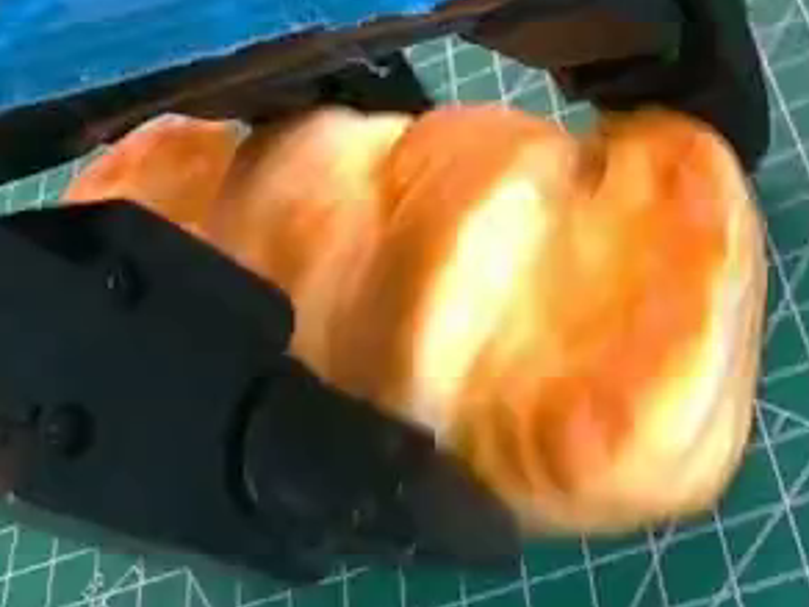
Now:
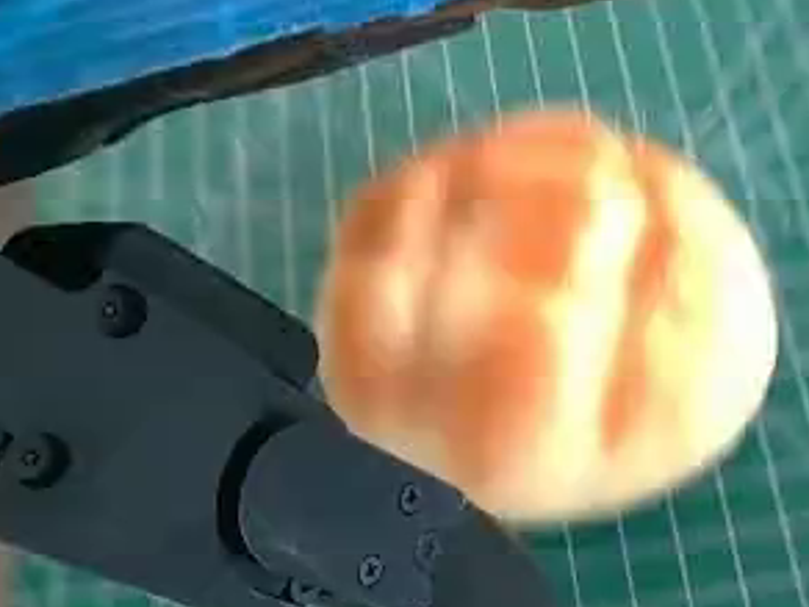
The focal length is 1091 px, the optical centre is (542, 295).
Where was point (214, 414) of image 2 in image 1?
on the gripper
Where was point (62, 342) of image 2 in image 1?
on the gripper
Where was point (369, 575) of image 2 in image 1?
on the gripper
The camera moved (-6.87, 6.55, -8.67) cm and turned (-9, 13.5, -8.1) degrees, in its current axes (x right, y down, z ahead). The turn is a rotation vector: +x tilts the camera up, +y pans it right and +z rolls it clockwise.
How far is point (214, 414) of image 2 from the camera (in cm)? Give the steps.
Match in image 1: it moves with the camera, so can't triangulate
Depth by eye ≈ 8.9 cm
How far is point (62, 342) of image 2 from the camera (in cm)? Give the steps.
Match in image 1: it moves with the camera, so can't triangulate
Depth by eye ≈ 7.9 cm
